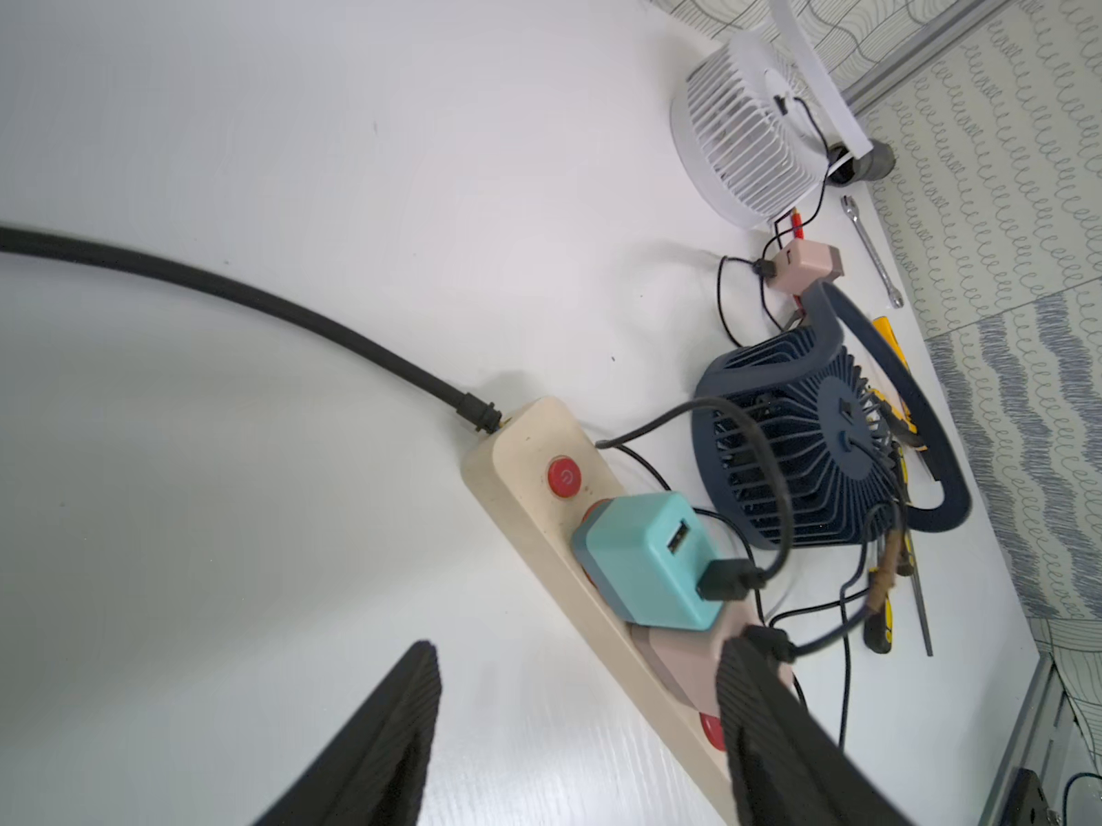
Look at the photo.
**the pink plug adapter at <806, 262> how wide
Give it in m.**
I'd say 0.054 m.

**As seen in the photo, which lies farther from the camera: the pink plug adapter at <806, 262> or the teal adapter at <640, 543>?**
The pink plug adapter is further.

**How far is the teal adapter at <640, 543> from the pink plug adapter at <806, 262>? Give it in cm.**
I'd say 31.5 cm.

